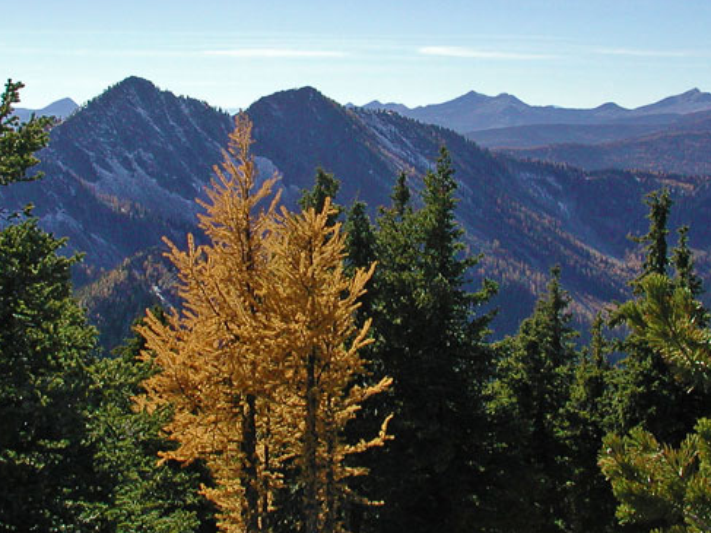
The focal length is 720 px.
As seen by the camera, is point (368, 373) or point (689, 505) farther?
point (368, 373)

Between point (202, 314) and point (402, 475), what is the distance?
6.79 metres

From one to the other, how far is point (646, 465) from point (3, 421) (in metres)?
7.28

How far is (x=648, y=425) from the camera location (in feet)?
71.2

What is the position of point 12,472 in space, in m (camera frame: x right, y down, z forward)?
(-4.28, 2.57, 8.81)

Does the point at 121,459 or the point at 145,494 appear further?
the point at 145,494

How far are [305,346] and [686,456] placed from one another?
8.51 m

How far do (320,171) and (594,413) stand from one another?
14.5 meters

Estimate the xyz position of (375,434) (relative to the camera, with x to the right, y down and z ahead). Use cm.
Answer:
(53, 434, 1839)

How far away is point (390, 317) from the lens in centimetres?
1934

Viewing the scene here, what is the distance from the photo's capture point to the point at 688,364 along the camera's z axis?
17.3 feet

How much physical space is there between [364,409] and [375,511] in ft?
8.54

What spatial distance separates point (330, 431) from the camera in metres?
13.8

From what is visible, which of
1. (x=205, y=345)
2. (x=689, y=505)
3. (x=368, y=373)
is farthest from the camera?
(x=368, y=373)

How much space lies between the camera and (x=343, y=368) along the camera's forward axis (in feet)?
44.0

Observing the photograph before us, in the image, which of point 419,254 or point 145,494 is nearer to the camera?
point 145,494

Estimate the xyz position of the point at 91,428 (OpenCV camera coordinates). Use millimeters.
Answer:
(-4103, 2518, 11000)

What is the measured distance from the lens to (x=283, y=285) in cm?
1328

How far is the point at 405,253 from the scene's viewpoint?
809 inches

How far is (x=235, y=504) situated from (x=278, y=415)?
6.62 ft

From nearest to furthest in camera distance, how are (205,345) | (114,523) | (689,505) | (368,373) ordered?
(689,505) < (114,523) < (205,345) < (368,373)

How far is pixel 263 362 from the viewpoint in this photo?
1316cm

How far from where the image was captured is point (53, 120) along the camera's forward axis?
38.0 ft
